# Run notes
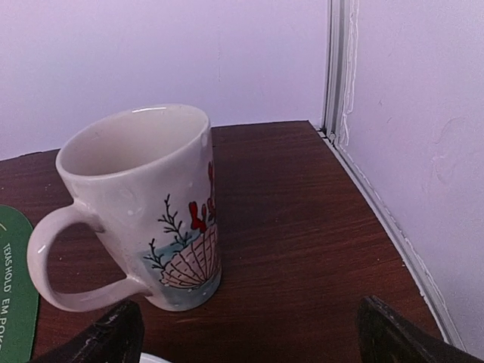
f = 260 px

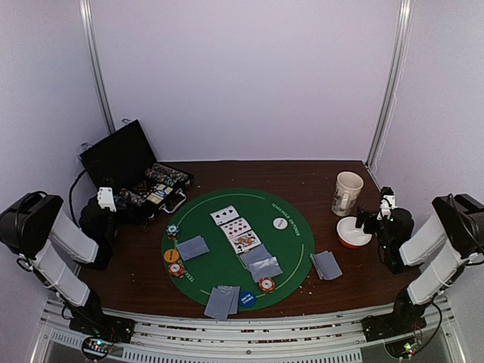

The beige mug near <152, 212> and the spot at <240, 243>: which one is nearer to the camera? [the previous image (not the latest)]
The beige mug near <152, 212> is the nearer one.
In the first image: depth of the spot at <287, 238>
Maybe 24.3 cm.
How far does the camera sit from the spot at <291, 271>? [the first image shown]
Roughly 21.2 cm from the viewpoint.
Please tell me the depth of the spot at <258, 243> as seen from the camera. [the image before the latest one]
The spot at <258, 243> sits about 24.0 cm away.
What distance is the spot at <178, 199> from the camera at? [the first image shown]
It's about 12.2 cm away.
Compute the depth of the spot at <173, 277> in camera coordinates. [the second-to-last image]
The depth is 15.0 cm.
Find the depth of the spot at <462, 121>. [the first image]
It's roughly 17.9 cm from the lens.
